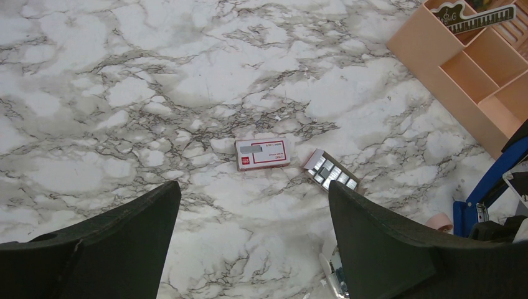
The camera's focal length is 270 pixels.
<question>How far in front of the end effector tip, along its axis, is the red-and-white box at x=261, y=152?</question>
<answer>14.2 centimetres</answer>
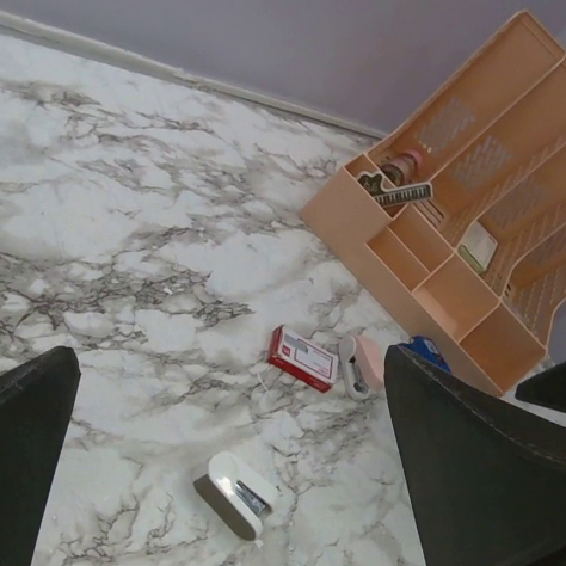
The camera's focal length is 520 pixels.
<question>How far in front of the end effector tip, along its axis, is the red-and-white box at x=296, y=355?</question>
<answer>19.0 centimetres</answer>
